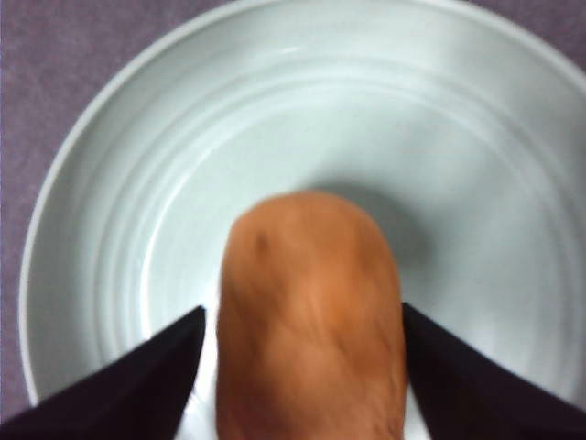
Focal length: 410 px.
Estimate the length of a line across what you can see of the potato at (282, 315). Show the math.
Real span ≈ 4.8 cm
Opposite edges: (219, 315), (401, 315)
Span in pixels = 401 - 219 = 182 px
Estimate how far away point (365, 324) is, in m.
0.100
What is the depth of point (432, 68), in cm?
13.1
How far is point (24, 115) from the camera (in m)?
0.170
